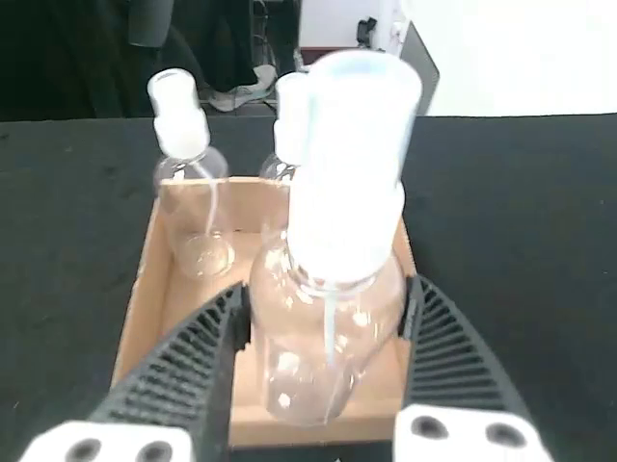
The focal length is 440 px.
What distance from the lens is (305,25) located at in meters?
1.564

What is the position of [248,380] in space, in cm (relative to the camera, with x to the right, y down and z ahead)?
(-3.1, 8.9, 25.0)

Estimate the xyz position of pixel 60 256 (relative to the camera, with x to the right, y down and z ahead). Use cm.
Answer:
(-15.9, 2.0, 28.8)

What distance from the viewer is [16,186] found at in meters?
0.317

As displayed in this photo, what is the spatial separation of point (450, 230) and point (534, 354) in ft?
0.325

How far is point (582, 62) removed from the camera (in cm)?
53.8

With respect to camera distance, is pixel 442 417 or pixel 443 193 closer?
pixel 442 417

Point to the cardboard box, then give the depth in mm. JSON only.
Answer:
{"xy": [145, 289], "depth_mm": 245}

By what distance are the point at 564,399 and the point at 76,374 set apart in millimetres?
281

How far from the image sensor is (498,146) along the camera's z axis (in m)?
0.383

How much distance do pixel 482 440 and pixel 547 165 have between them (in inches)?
14.14

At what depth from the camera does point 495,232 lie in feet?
1.076

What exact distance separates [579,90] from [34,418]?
0.628 metres

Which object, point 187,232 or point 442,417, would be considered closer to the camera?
point 442,417

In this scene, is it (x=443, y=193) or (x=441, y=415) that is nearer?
(x=441, y=415)

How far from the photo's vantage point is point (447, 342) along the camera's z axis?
10.3 cm

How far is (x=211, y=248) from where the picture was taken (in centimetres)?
28.7

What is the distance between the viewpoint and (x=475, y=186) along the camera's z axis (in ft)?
1.165

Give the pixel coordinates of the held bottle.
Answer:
(333, 385)
